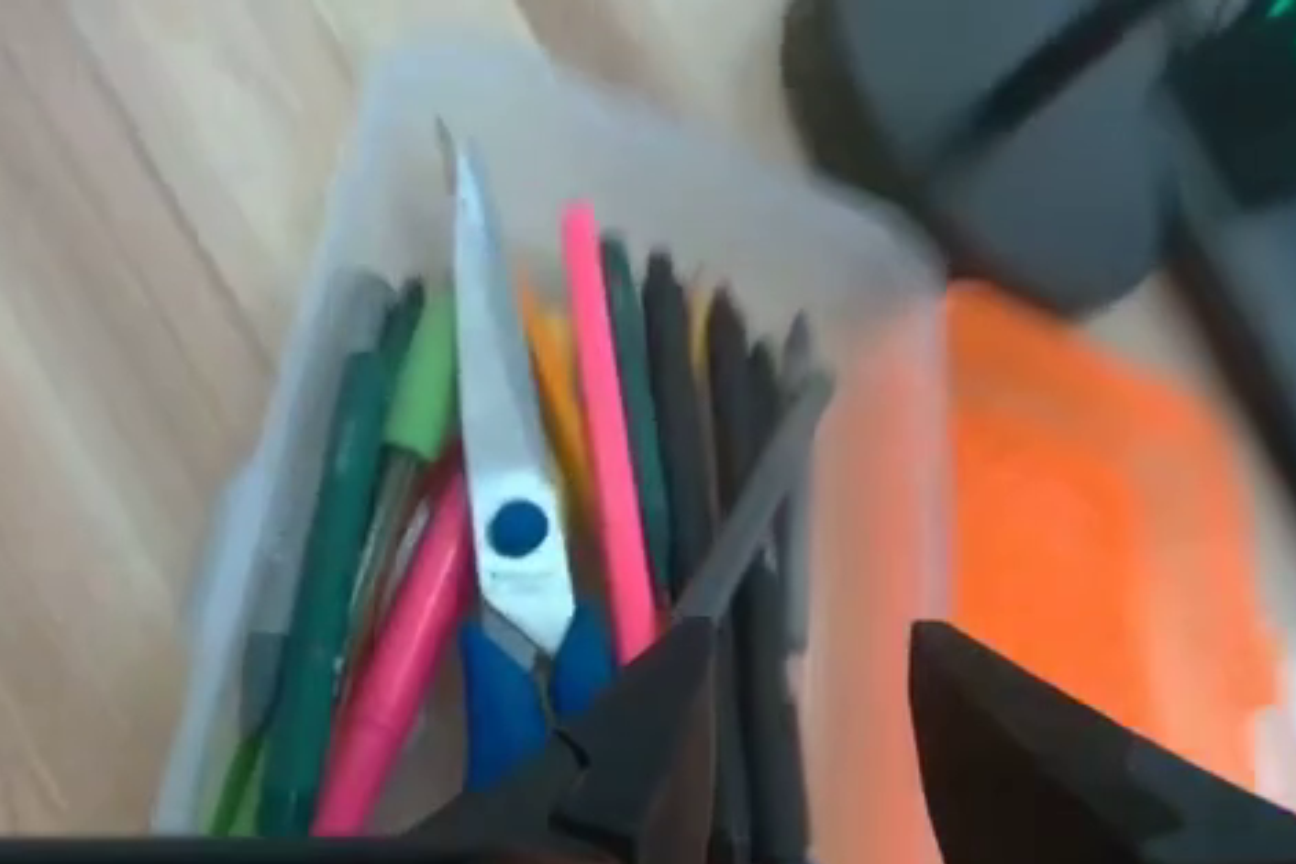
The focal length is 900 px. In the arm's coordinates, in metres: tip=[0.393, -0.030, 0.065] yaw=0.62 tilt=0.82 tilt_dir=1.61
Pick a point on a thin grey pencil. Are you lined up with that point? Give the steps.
Thin grey pencil: pixel (741, 510)
Spot straight below the gripper: (568, 701)
Gap right in the image ≈ 0.021 m
Gap up in the image ≈ 0.035 m
Image right, in the arm's axes = (cos(yaw), sin(yaw)) = (cos(0.62), sin(0.62)) = (0.814, 0.581)
Image up, in the arm's axes = (-sin(yaw), cos(yaw)) = (-0.581, 0.814)
Move = gap right × image right + gap up × image up = 0.021 × (0.814, 0.581) + 0.035 × (-0.581, 0.814) = (-0.003, 0.041) m
New position = tip + move = (0.393, -0.030) + (-0.003, 0.041) = (0.390, 0.011) m
Length of the move = √((-0.003)² + 0.041²) = 0.041 m
Lined up (within 0.02 m)? 0.041 ≥ 0.02, so no
